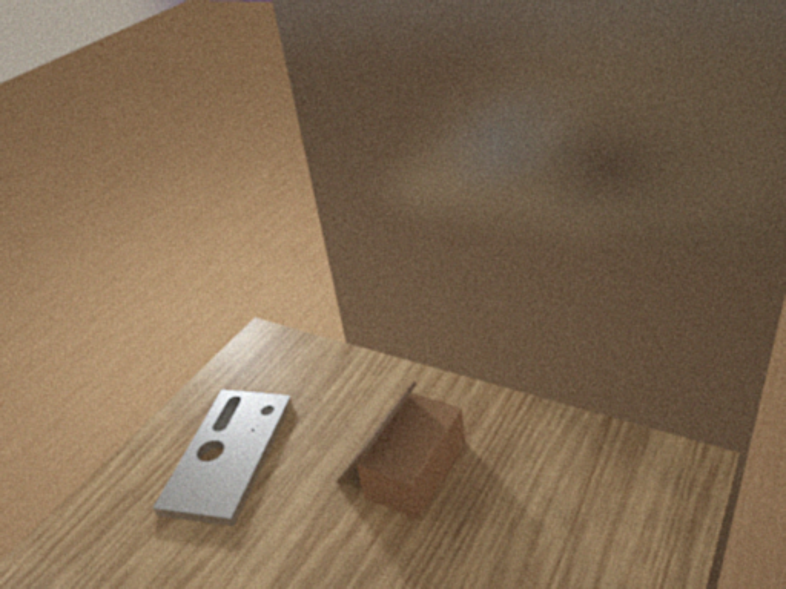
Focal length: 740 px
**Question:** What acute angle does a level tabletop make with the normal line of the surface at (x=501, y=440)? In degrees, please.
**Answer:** 90

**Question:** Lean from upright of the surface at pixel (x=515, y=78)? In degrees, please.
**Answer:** 0

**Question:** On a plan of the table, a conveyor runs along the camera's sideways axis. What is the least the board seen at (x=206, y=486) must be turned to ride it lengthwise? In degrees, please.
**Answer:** 76

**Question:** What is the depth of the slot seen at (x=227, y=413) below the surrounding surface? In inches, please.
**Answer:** 0.6

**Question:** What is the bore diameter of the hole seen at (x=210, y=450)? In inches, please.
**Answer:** 1.6

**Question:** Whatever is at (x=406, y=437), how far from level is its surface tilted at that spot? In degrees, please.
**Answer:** 0

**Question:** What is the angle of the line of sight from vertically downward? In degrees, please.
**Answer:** 54

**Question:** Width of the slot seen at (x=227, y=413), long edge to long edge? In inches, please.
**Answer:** 0.9

